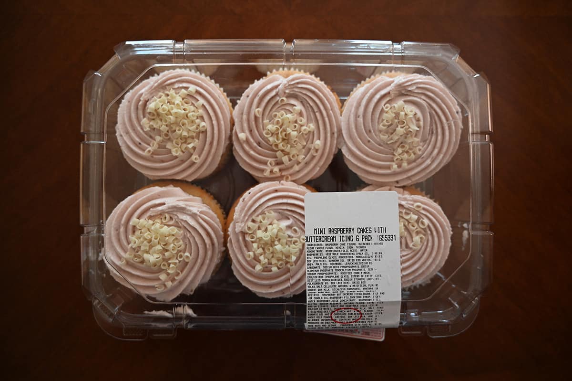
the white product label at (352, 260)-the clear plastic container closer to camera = white product label
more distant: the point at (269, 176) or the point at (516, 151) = point at (516, 151)
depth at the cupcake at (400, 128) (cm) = 34.3
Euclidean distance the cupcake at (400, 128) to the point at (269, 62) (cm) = 11.3
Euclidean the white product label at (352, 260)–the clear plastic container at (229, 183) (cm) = 12.1
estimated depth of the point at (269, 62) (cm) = 36.5
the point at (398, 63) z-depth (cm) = 37.0
